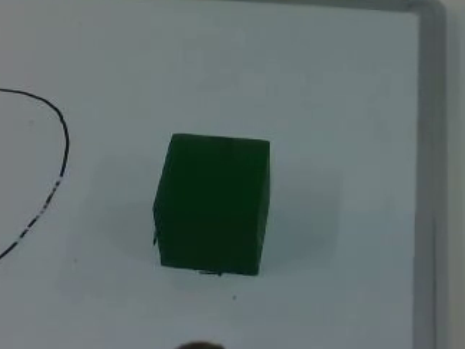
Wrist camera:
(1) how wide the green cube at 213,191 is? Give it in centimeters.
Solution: Just about 5.1 cm.
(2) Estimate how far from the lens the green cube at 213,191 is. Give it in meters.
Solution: It's roughly 0.399 m from the lens.
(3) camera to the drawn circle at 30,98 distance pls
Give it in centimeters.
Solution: 51.9 cm.
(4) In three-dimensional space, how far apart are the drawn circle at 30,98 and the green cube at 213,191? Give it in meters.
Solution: That's roughly 0.174 m.
